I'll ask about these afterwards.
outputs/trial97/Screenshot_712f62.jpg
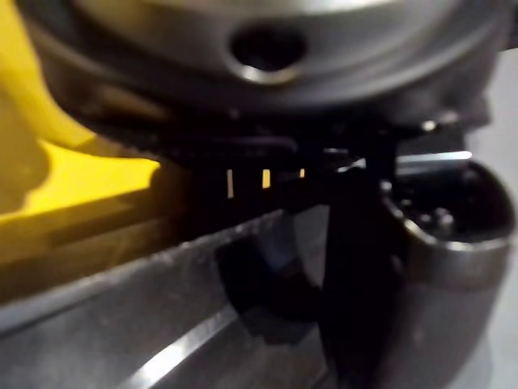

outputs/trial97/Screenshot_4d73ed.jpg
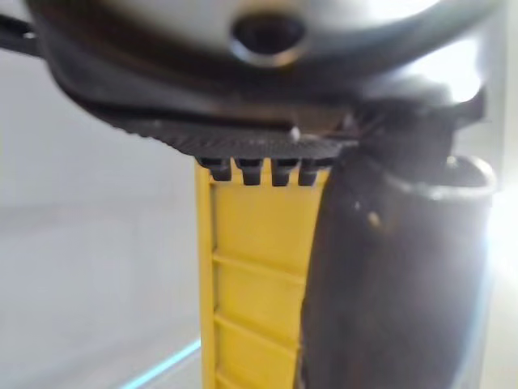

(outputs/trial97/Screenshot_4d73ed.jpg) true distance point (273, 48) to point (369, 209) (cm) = 3.8
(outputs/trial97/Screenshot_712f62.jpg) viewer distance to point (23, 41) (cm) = 6.2
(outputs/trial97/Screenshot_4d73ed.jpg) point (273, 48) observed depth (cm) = 4.8
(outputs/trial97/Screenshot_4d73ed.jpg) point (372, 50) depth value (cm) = 4.6
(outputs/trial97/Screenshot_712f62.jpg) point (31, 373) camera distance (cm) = 8.1
